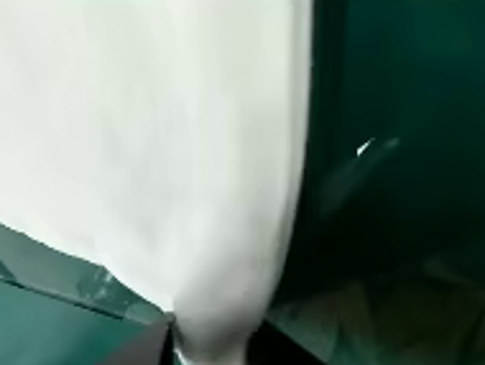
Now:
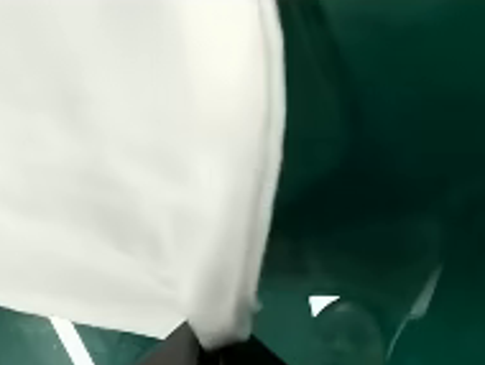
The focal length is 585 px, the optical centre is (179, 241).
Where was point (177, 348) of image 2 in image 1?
on the gripper
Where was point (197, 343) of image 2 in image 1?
on the gripper
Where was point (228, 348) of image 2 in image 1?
on the gripper
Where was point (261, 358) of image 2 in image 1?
on the gripper
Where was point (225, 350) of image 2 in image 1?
on the gripper
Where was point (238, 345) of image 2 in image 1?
on the gripper
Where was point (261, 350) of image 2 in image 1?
on the gripper
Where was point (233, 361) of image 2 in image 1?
on the gripper
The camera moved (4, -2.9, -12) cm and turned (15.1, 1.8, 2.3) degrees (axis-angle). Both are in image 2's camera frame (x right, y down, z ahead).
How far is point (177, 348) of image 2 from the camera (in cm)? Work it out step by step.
Match in image 1: it moves with the camera, so can't triangulate
Depth by eye ≈ 13.8 cm
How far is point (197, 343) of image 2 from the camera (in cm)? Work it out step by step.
Match in image 1: it moves with the camera, so can't triangulate
Depth by eye ≈ 14.2 cm
